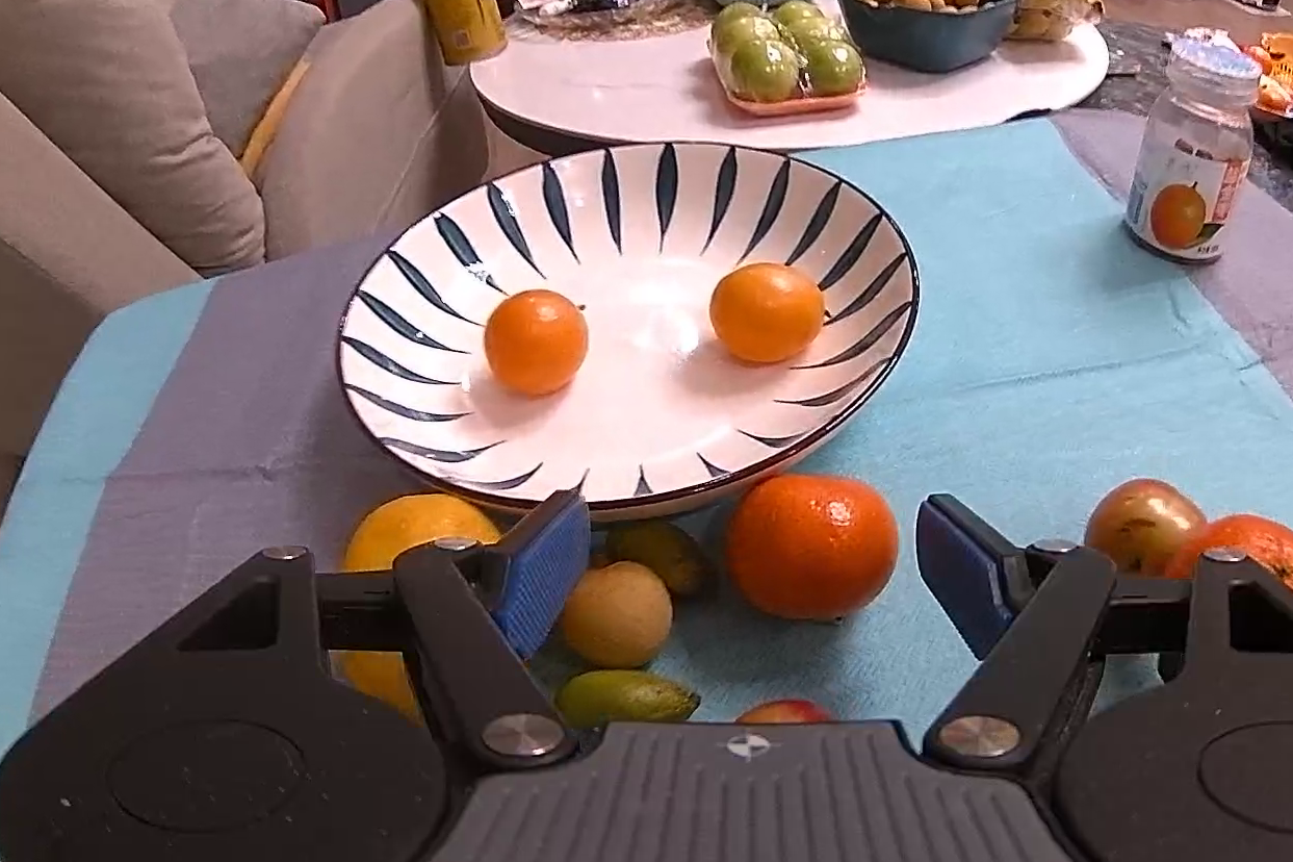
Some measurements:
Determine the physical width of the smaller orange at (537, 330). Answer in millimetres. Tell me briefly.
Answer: Edge to edge, the smaller orange at (537, 330) spans 31 millimetres.
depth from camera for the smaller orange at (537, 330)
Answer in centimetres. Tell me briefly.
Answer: The smaller orange at (537, 330) lies at roughly 22.2 centimetres from the camera.
